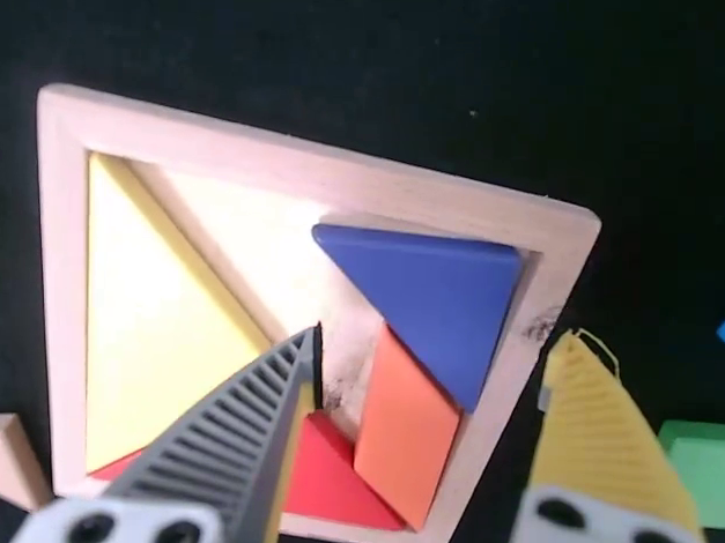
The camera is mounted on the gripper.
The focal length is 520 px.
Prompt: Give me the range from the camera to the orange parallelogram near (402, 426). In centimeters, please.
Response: 16.0cm

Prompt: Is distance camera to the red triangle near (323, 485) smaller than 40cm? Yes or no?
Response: yes

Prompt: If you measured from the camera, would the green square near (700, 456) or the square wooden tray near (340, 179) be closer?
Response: the square wooden tray

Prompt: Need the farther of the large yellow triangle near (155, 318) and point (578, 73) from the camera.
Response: the large yellow triangle near (155, 318)

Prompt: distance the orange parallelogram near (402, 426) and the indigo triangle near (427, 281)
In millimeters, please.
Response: 50mm

